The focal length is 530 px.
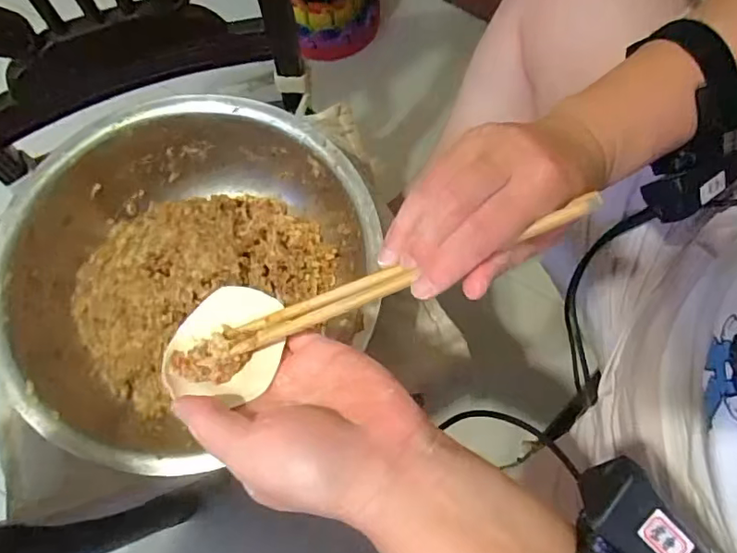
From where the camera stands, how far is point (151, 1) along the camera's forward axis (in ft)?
1.76

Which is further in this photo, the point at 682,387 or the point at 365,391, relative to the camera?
the point at 682,387

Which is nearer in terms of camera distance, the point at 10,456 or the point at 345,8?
the point at 10,456

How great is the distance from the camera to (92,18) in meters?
0.55

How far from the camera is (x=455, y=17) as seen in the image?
1.21m

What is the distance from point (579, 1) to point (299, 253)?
1.163 ft

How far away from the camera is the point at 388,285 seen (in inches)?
10.87

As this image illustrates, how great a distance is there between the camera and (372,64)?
120.6cm

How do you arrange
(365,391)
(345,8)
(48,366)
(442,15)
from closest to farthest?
(365,391) < (48,366) < (345,8) < (442,15)

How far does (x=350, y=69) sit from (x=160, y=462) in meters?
0.99

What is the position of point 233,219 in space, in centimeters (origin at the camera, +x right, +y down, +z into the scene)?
(-13.5, -5.7, 54.7)

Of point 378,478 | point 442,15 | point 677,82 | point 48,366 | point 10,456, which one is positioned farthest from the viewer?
point 442,15

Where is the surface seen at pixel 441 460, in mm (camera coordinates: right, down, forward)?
(33, 83, 239)

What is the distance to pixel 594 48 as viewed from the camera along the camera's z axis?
1.588 feet

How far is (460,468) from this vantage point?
0.24 m

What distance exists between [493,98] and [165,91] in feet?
1.26

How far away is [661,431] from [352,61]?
1063mm

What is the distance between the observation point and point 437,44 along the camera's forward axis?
48.13 inches

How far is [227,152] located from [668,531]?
516mm

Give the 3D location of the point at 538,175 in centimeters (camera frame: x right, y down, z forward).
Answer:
(8.2, -4.9, 25.1)

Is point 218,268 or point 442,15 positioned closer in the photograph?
point 218,268

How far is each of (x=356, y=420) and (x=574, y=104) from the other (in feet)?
0.75

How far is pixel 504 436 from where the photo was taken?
0.92 m
